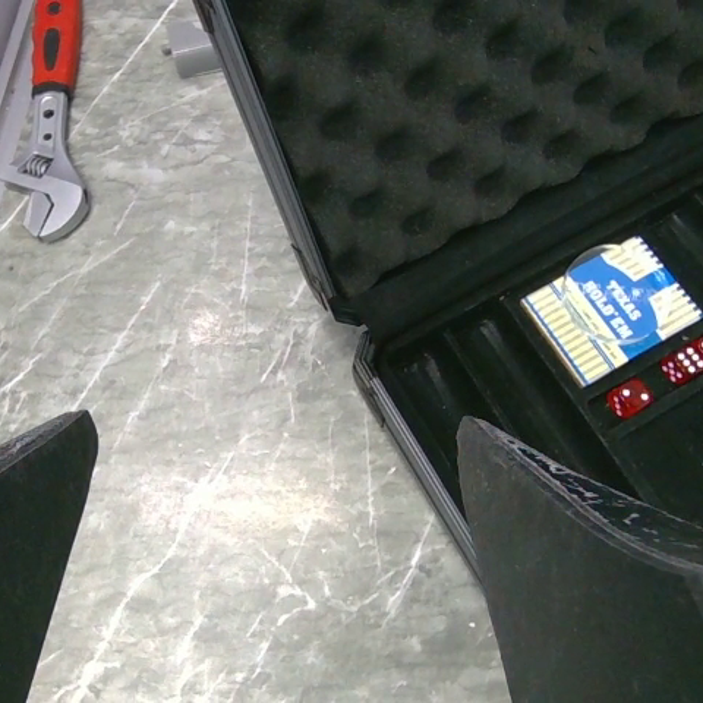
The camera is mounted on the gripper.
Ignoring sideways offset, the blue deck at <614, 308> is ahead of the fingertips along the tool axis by 185 mm.
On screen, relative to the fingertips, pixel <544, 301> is higher.
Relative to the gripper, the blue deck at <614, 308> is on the right.
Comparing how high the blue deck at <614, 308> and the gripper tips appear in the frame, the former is higher.
